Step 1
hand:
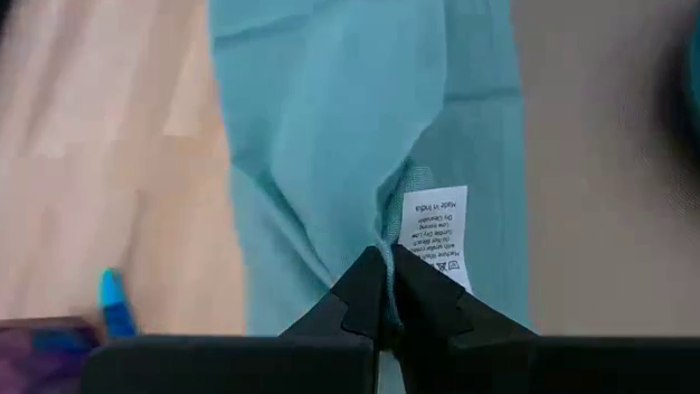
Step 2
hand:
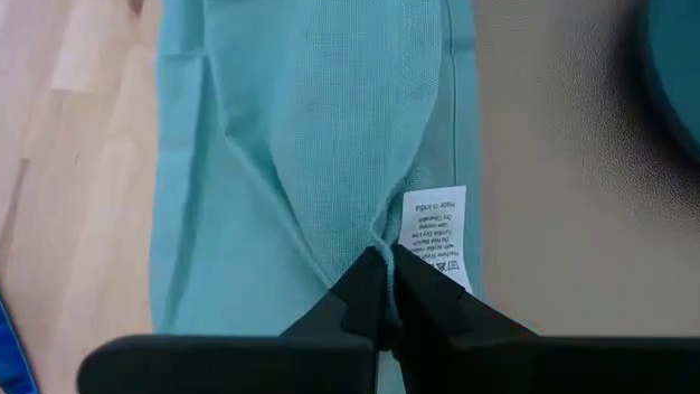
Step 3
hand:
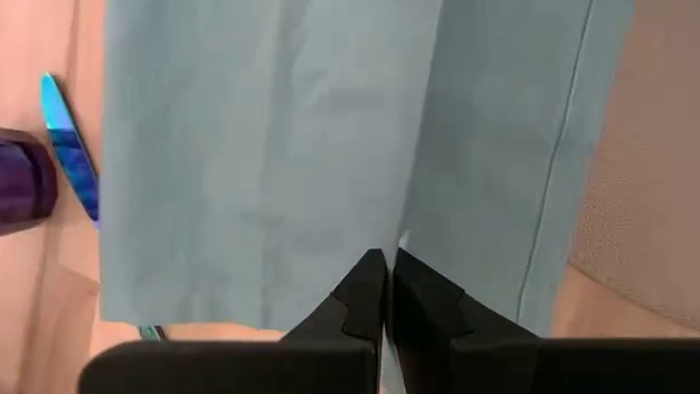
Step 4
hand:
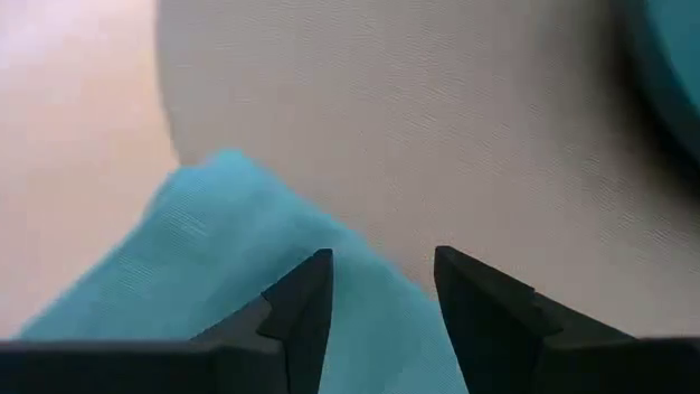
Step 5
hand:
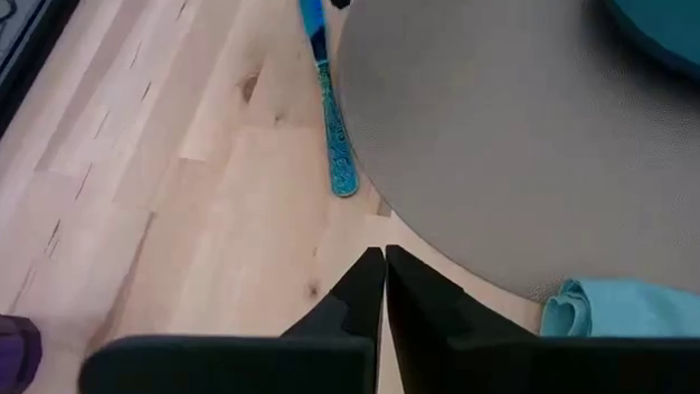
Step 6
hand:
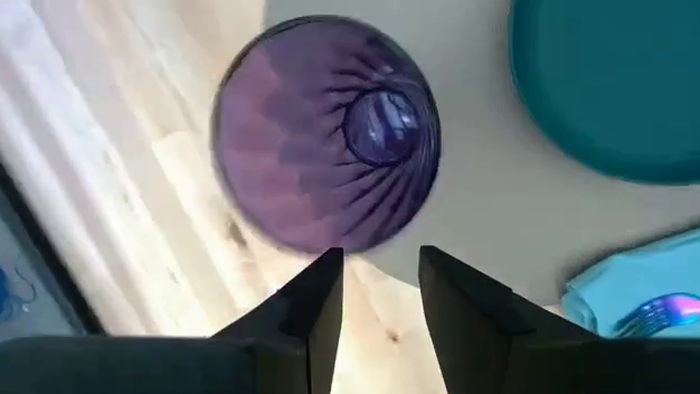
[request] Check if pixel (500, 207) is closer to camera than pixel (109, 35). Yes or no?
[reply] Yes
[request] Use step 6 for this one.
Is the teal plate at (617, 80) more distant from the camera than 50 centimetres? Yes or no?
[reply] No
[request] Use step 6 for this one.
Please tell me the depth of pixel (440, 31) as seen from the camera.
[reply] 25.8 centimetres
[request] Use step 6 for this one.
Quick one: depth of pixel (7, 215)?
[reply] 38.8 centimetres
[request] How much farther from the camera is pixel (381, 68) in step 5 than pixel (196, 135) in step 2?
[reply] 7.6 centimetres
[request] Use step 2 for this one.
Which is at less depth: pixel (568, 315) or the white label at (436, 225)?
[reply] The white label at (436, 225)
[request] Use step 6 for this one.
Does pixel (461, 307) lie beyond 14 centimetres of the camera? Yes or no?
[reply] No
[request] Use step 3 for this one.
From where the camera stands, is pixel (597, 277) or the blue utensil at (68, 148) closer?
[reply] Pixel (597, 277)
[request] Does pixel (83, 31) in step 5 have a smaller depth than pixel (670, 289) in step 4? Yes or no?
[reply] No
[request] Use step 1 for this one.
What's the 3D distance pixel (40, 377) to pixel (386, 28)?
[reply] 30.6 centimetres
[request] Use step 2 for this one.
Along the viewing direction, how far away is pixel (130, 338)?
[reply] 3.5 centimetres
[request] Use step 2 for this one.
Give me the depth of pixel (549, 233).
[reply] 20.8 centimetres
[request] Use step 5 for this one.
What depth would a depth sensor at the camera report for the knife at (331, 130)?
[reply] 27.1 centimetres
